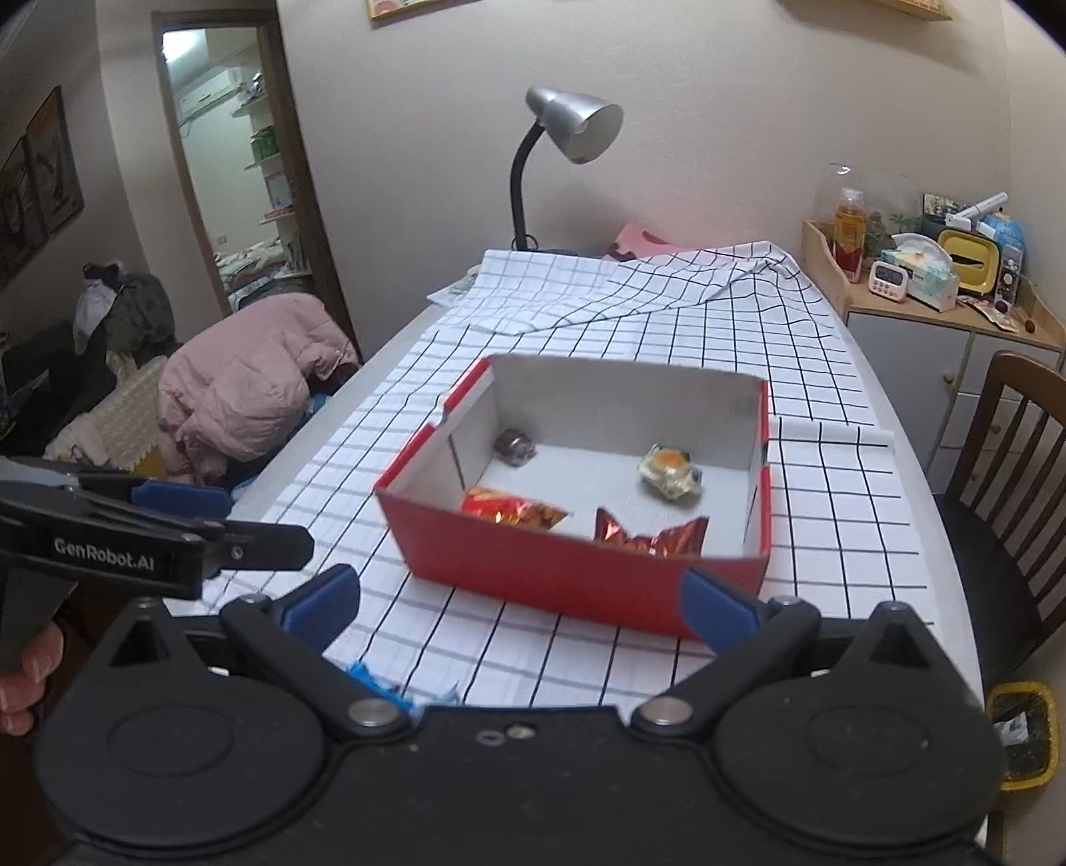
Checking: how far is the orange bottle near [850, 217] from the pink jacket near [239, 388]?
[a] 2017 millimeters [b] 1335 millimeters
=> [b] 1335 millimeters
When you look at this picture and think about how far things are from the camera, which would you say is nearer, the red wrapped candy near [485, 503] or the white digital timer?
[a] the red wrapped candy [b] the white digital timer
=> [a] the red wrapped candy
